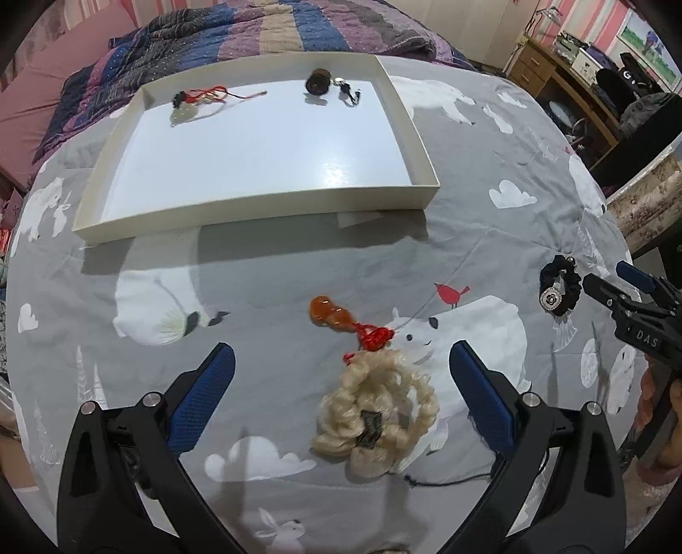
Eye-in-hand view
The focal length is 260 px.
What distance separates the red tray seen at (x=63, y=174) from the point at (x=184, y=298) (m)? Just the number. not in frame
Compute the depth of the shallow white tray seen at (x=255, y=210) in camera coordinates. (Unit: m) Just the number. 0.187
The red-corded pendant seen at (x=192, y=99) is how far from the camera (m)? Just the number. 0.223
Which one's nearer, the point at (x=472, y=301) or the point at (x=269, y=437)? point at (x=269, y=437)
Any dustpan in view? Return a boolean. false
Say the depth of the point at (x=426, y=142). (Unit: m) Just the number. 0.252
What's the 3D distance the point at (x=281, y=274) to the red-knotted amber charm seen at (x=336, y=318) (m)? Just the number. 0.051
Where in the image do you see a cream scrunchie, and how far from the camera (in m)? (x=375, y=419), 0.150 metres
